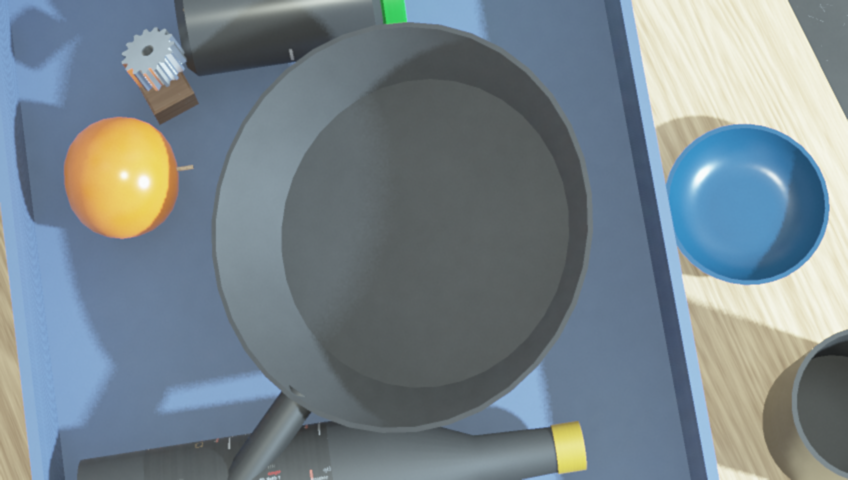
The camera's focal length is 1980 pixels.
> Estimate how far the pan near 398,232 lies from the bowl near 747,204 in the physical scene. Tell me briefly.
The distance from the bowl near 747,204 to the pan near 398,232 is 24 centimetres.
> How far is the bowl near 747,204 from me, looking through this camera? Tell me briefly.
The distance from the camera to the bowl near 747,204 is 127 centimetres.
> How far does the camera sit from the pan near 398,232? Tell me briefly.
Relative to the camera, the pan near 398,232 sits at a depth of 119 centimetres.
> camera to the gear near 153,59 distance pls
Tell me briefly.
Measured from the camera, the gear near 153,59 is 121 centimetres away.
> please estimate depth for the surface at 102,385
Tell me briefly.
The depth of the surface at 102,385 is 125 centimetres.
